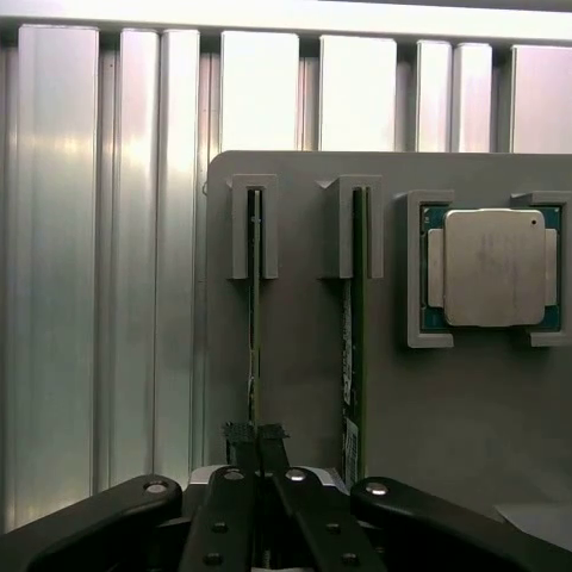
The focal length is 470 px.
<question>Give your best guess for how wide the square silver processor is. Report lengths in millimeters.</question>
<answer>Edge to edge, the square silver processor spans 38 millimeters.</answer>
